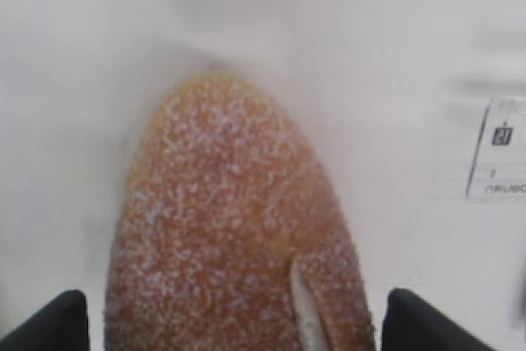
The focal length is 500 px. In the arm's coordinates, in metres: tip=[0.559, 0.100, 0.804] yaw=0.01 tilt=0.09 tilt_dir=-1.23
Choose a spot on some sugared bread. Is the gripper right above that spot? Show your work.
Sugared bread: at (227, 272)
Going straight down, the gripper lands at: (236, 326)
Offset right in the picture ≈ -0.002 m
Offset up in the picture ≈ 0.026 m
Picture right, in the arm's axes = (cos(yaw), sin(yaw)) = (cos(0.01), sin(0.01)) = (1.000, 0.010)
Picture up, in the arm's axes = (-sin(yaw), cos(yaw)) = (-0.010, 1.000)
Move = offset right · picture right + offset up · picture up = -0.002 · (1.000, 0.010) + 0.026 · (-0.010, 1.000) = (-0.002, 0.026) m
Goal = tip + move = (0.559, 0.100) + (-0.002, 0.026) = (0.557, 0.126) m
Length of the move = √((-0.002)² + 0.026²) = 0.026 m
Lined up (within 0.02 m)? 0.026 ≥ 0.02, so no
